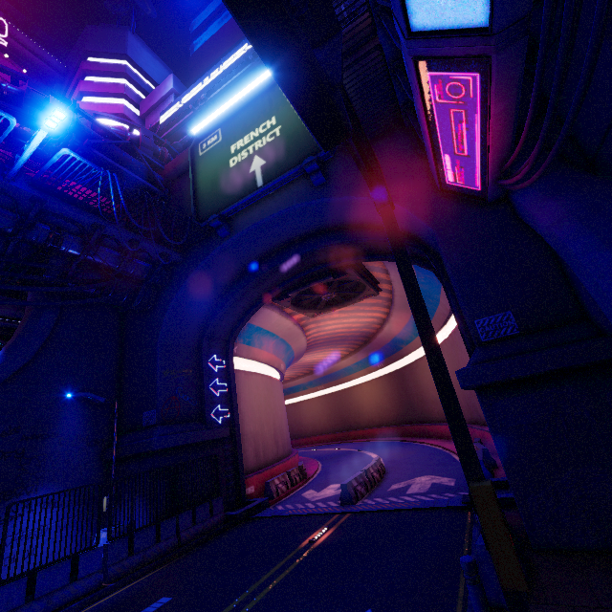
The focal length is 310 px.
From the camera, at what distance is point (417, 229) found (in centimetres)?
1123

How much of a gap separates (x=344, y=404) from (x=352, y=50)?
4694cm

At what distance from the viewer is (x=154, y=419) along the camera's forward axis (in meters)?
13.9

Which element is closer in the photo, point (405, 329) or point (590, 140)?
point (590, 140)

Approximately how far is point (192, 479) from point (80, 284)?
985cm

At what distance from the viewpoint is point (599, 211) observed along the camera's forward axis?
19.8 ft

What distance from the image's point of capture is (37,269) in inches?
462

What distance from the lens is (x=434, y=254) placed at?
39.4ft

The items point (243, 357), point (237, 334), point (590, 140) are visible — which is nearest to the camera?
point (590, 140)

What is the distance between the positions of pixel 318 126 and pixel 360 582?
909cm

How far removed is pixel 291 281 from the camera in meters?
17.8

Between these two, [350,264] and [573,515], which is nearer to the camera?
[573,515]

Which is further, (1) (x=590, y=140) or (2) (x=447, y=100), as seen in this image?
(1) (x=590, y=140)

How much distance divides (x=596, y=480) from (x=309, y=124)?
8.76 meters

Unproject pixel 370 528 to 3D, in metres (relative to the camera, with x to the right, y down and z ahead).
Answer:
(2.14, 7.38, 10.16)

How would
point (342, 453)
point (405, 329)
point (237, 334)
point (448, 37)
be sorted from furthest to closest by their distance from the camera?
point (342, 453) > point (405, 329) > point (237, 334) > point (448, 37)

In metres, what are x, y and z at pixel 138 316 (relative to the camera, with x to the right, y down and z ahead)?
(-8.93, 0.59, 16.28)

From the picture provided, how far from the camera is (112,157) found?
1512 centimetres

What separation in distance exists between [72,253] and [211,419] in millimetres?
9912

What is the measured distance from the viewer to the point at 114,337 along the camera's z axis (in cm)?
1630

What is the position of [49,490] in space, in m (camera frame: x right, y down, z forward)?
(-10.12, 7.26, 12.06)

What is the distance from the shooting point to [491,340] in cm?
821

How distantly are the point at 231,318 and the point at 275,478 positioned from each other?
9.57m
